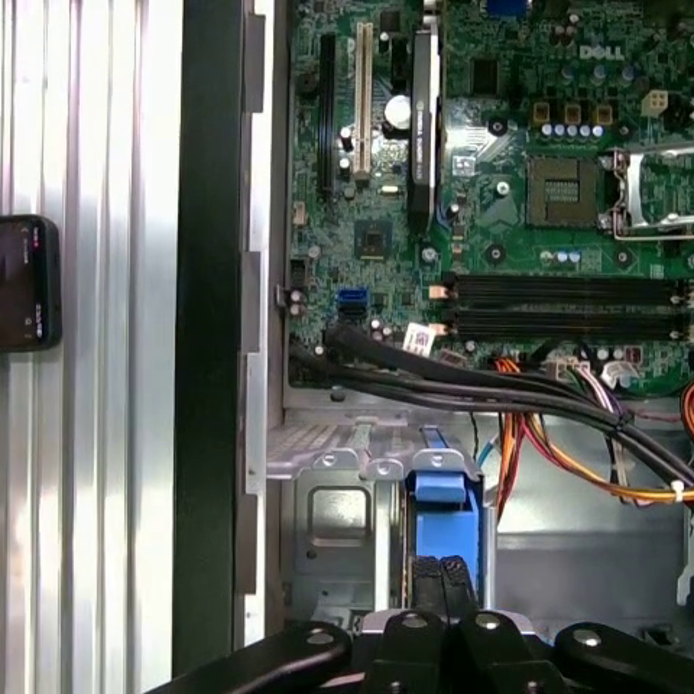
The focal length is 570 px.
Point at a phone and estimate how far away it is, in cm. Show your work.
Position in the image: (3, 310)
Edge pixels: (0, 217), (3, 352)
Apparent size = √((3 − 0)² + (352 − 217)²) = 135 px
Real size ≈ 7.9 cm
Depth = focal length × real size ÷ apparent size = 570 × 7.9 ÷ 135 = 33.4 cm
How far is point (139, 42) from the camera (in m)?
0.34
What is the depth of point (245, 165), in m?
0.18
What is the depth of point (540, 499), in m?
0.35
